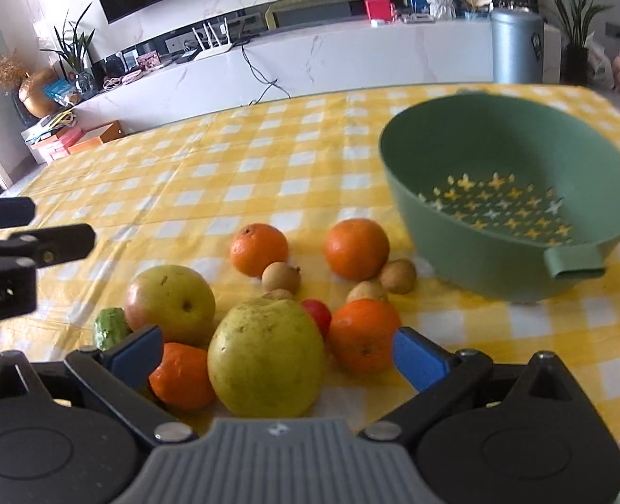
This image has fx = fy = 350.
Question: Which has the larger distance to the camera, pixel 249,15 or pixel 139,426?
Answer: Pixel 249,15.

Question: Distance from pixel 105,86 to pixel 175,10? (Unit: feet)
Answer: ~2.2 ft.

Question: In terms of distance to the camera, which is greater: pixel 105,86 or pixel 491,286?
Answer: Pixel 105,86.

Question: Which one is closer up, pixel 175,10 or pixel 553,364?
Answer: Pixel 553,364.

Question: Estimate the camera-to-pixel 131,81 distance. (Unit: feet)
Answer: ~5.5 ft.

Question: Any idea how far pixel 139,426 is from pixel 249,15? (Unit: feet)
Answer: ~6.7 ft.

